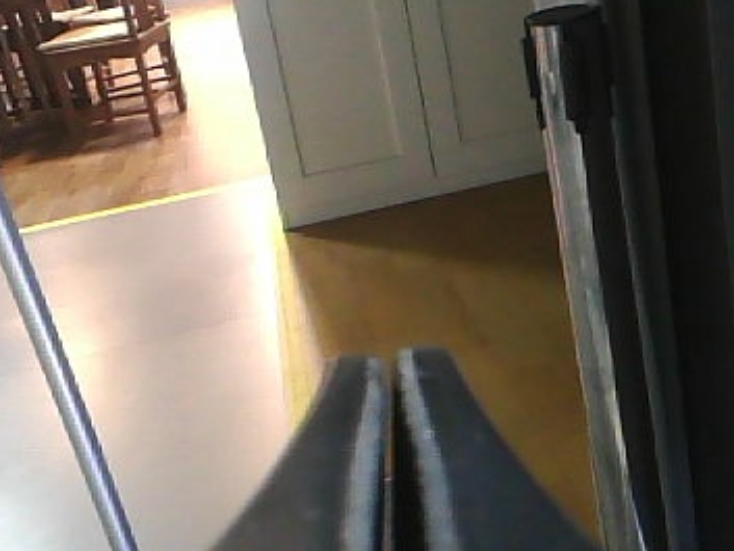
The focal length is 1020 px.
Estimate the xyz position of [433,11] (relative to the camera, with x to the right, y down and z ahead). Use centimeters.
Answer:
(18.5, -75.0, 285.9)

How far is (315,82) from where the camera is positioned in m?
2.90

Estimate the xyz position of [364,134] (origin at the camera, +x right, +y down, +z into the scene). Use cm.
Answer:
(-1.1, -41.5, 299.2)

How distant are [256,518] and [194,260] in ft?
9.25

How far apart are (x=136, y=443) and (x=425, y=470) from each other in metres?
2.01

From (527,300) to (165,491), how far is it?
0.91 m

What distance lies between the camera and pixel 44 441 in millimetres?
2094

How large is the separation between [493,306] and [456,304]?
87mm

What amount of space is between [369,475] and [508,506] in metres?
0.01

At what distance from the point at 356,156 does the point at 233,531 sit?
295.5 cm

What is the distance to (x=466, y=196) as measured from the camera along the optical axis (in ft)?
9.90

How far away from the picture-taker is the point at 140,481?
6.277 ft

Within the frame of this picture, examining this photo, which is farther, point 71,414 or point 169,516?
point 169,516

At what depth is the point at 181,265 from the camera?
2.86 metres

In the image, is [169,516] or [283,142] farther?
[283,142]

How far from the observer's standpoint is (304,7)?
9.224ft

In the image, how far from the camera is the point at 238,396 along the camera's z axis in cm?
213.0

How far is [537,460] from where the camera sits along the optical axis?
176.8 centimetres

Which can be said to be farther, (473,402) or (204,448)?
(204,448)

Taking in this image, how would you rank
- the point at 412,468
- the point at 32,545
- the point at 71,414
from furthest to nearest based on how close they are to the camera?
the point at 32,545
the point at 71,414
the point at 412,468

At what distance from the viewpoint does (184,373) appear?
7.449ft

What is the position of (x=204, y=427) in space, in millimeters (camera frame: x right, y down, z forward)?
(-317, 292, 2048)

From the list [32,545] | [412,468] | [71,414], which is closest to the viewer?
[412,468]
